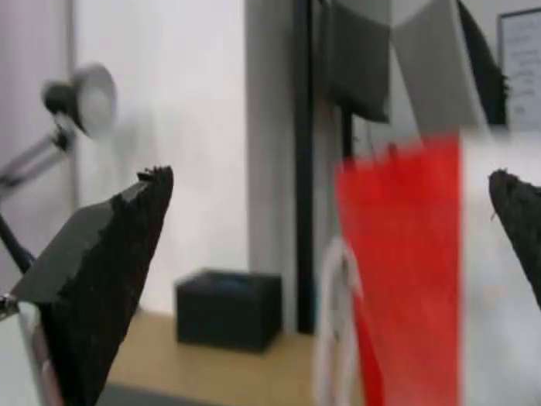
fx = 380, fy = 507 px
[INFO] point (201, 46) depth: 896 millimeters
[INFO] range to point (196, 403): 612 millimeters
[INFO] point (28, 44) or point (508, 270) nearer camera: Point (508, 270)
